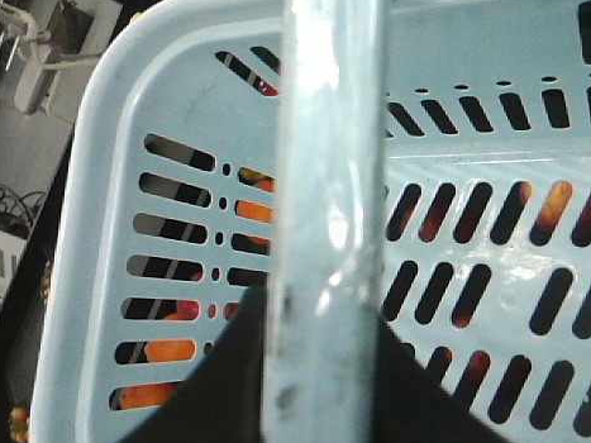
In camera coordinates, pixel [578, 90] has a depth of 238 millimeters.
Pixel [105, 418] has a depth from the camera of 242 millimeters.
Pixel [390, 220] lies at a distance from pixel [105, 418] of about 169 millimeters.
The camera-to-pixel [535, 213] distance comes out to 298 millimeters.
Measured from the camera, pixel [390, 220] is 335 millimeters away.
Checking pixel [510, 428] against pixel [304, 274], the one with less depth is pixel [304, 274].
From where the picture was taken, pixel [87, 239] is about 235 millimeters away.
